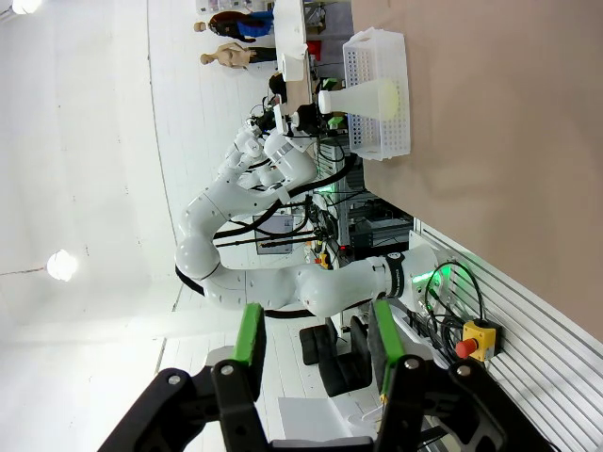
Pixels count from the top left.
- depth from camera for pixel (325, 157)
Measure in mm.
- approximately 2024 mm
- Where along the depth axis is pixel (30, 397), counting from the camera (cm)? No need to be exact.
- approximately 227 cm
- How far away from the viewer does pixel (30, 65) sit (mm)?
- approximately 3164 mm
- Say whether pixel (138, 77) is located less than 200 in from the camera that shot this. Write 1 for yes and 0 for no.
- 1
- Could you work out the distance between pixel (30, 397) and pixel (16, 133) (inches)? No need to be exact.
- approximately 134 in
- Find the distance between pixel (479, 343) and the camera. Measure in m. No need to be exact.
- approximately 0.64 m
